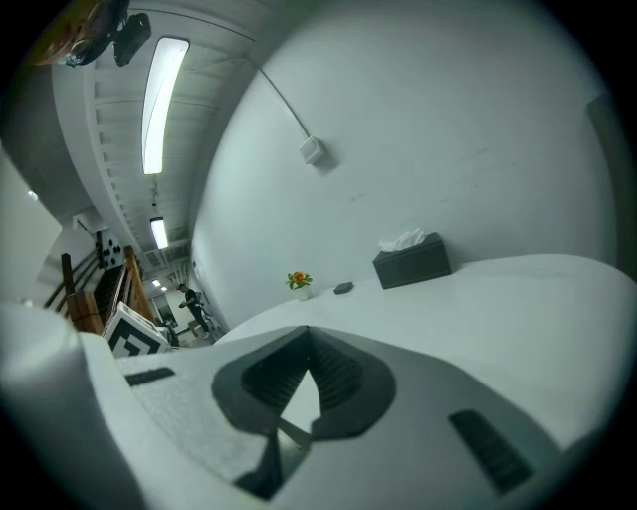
Checking: how far is the spot at (317,135) from my camera right now (inches)?
=> 21
How much more distant from the viewpoint is the spot at (220,196) than the spot at (325,379) (inches)?
=> 43
If I'm looking through this camera, how far away is the spot at (287,167) (inches)?
=> 26
Find the distance between the spot at (278,281) and the camera. Give it in inches.
=> 38
